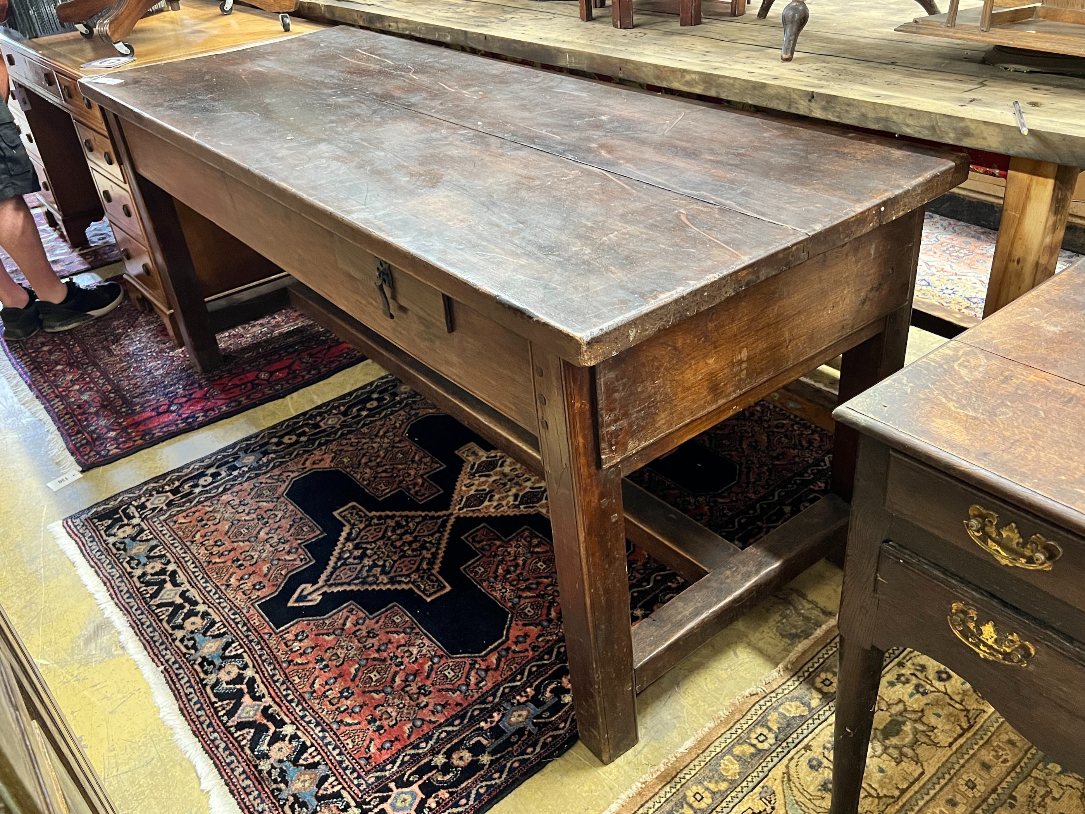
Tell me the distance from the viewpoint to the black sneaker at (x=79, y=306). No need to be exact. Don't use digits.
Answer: thirteen feet
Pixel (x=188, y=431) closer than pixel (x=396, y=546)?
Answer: no
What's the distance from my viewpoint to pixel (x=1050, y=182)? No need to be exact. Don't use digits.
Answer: seven feet
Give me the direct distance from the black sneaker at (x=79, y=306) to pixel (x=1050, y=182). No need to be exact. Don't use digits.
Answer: nine feet
